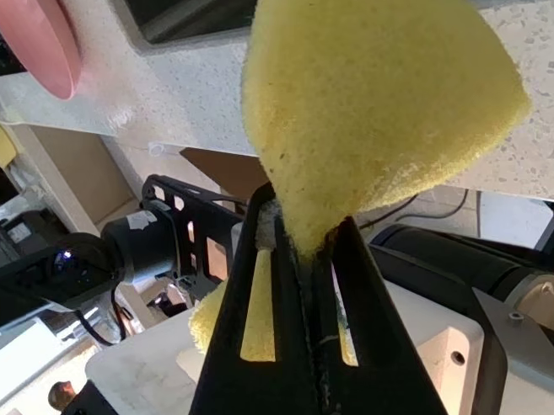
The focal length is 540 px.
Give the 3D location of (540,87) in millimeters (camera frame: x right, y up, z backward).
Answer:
(115, 53, -246)

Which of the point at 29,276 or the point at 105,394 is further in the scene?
the point at 29,276

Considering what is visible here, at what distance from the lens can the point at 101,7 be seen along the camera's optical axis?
519 mm

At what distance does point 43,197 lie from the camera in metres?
1.424

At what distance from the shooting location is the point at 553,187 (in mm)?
273

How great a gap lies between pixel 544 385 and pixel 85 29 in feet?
1.756

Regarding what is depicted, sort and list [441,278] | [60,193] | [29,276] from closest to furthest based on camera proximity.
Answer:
[441,278] → [29,276] → [60,193]

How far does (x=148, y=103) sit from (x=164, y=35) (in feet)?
0.258

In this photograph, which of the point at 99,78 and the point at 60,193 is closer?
the point at 99,78

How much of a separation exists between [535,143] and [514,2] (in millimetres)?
67

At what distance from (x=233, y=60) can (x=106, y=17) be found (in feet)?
0.623

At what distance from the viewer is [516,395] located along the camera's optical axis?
389mm

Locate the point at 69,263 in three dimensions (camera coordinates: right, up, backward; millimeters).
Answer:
(-247, -66, -629)

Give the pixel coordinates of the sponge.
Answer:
(368, 85)

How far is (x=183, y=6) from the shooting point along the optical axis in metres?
0.533

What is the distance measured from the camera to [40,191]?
1413mm

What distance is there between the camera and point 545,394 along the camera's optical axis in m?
0.372

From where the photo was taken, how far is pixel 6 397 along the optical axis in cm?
326.2
